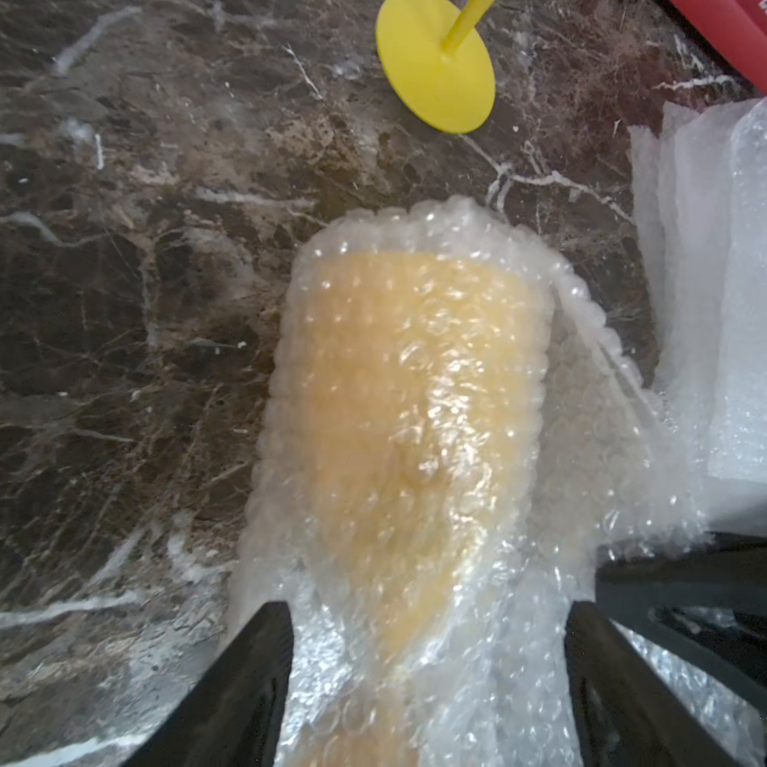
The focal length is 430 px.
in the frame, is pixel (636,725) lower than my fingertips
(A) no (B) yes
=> (B) yes
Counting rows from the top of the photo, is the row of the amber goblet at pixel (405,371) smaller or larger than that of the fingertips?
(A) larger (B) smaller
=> (B) smaller
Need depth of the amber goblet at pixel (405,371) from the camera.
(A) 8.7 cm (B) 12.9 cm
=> (B) 12.9 cm
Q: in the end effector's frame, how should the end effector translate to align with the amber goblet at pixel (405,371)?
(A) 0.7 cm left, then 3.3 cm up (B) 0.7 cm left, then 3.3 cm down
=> (A) 0.7 cm left, then 3.3 cm up
